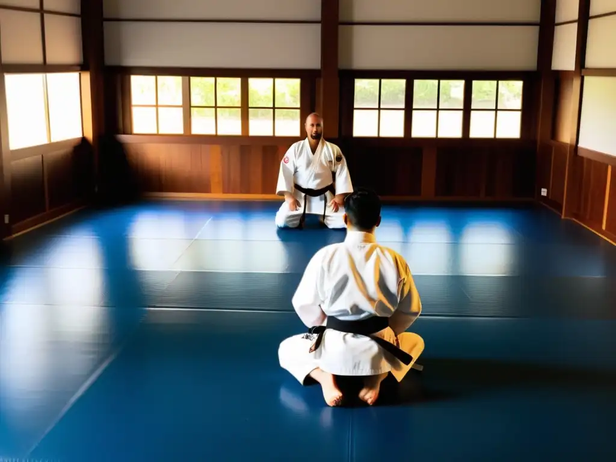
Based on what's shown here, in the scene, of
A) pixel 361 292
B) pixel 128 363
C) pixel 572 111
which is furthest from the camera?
pixel 572 111

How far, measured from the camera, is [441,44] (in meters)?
7.82

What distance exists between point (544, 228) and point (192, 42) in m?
4.42

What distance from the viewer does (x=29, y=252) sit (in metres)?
5.46

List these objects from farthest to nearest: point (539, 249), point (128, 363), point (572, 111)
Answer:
point (572, 111)
point (539, 249)
point (128, 363)

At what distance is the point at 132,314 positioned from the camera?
13.4ft

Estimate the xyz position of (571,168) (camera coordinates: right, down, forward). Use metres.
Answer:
(2.68, -0.63, 6.90)

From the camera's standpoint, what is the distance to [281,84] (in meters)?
7.97

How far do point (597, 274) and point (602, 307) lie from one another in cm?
79

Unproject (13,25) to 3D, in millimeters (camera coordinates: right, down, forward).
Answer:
(-2625, -1831, 6047)

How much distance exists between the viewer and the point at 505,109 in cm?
803

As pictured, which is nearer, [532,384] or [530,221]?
[532,384]

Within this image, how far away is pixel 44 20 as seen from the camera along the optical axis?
21.9 feet

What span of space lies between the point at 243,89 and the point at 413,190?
7.72 ft

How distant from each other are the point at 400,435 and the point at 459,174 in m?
5.77

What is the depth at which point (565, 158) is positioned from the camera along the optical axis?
7.27 m

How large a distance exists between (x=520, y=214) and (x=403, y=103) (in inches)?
74.4

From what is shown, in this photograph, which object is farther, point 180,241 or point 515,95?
point 515,95

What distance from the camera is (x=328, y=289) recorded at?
289 cm

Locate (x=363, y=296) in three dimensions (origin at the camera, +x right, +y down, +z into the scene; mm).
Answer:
(233, 279, 2877)

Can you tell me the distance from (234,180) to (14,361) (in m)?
4.97

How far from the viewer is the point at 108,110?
806cm

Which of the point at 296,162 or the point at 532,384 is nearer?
the point at 532,384
